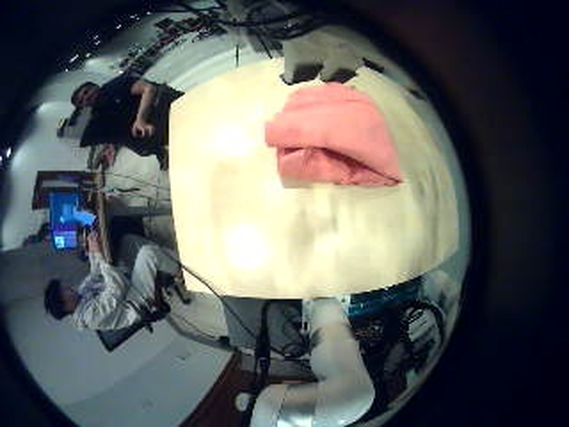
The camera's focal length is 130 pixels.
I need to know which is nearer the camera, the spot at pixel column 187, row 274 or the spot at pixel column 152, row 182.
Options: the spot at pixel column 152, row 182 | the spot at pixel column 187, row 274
the spot at pixel column 187, row 274
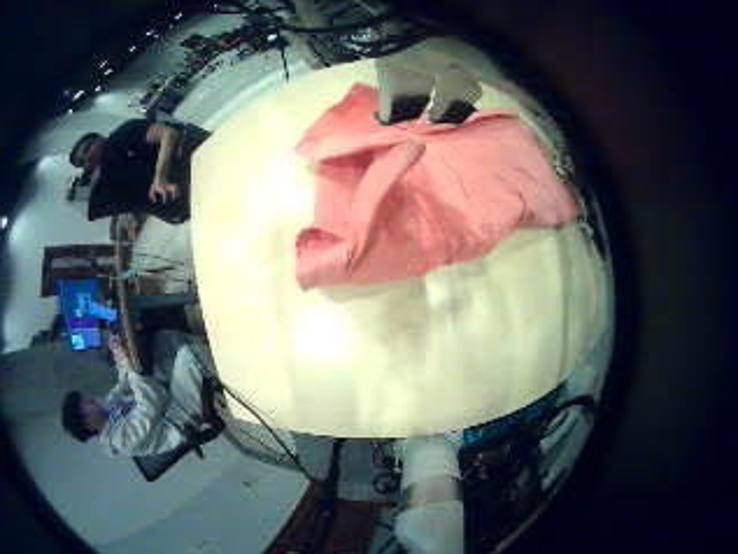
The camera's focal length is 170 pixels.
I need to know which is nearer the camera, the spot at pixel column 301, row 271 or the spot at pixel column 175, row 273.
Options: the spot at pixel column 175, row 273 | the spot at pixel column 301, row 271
the spot at pixel column 301, row 271
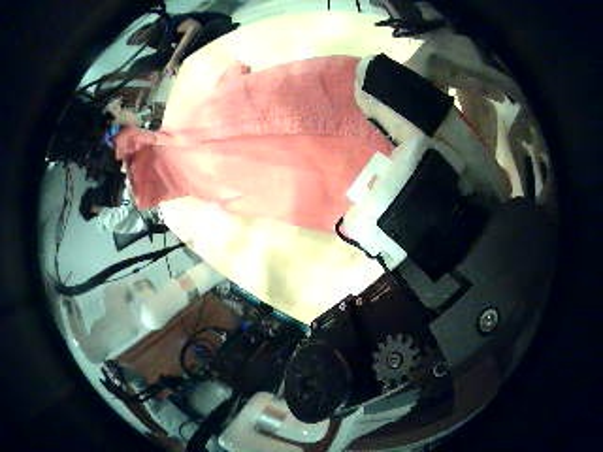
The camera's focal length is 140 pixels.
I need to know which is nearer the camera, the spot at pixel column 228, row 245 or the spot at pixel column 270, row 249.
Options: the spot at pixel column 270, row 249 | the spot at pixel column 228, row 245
the spot at pixel column 270, row 249
